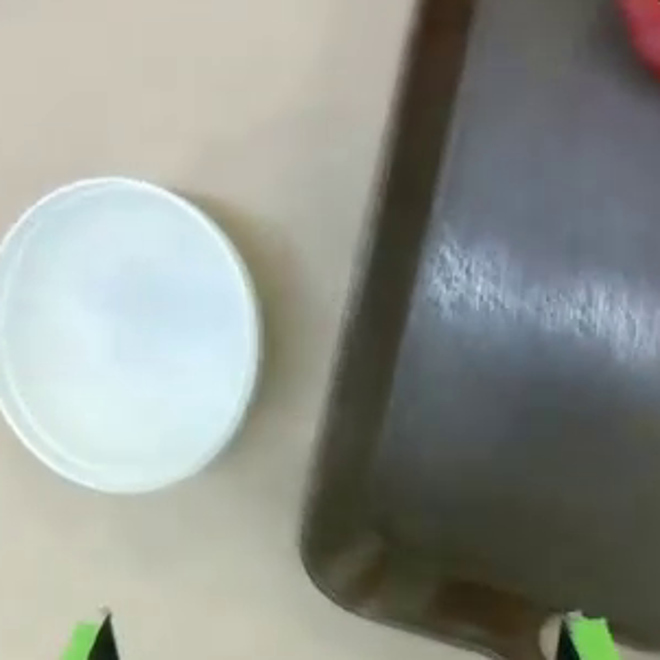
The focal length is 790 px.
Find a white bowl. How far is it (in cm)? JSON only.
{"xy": [121, 335], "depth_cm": 32.7}
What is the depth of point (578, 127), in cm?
26.7
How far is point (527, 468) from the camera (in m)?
0.296
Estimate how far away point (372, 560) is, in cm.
31.2
